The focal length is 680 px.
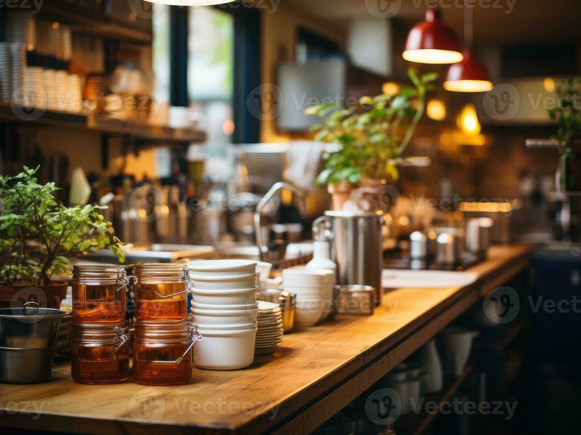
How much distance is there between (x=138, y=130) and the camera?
12.2 feet

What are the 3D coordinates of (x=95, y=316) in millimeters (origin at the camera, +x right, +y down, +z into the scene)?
(-456, 232, 1599)

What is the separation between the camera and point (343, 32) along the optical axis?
705 cm

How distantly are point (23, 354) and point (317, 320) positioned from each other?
3.32 ft

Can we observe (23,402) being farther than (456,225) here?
No

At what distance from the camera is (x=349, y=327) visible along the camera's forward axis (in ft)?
7.45

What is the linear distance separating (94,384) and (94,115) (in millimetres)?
2215

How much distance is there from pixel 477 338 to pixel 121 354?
10.5 ft

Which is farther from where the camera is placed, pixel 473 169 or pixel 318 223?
pixel 473 169

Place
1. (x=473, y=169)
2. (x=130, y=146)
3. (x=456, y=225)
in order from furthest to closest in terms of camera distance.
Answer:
(x=473, y=169), (x=456, y=225), (x=130, y=146)

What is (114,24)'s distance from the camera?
3542 millimetres

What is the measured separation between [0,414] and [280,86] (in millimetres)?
4658

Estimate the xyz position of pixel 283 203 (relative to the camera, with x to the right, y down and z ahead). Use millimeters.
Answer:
(-54, -117, 5524)

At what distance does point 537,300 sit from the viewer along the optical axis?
21.1 ft

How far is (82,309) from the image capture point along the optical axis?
1.60 metres

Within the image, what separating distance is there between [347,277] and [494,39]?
583 cm

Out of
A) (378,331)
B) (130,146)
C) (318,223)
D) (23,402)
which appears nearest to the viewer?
(23,402)

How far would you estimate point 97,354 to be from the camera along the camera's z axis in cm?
156

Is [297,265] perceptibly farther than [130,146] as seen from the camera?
No

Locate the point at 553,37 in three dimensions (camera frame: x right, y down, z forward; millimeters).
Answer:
(2868, -1963, 7440)

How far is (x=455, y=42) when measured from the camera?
3.50 meters

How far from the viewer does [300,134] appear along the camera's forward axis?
20.1ft

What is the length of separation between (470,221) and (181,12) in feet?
8.41
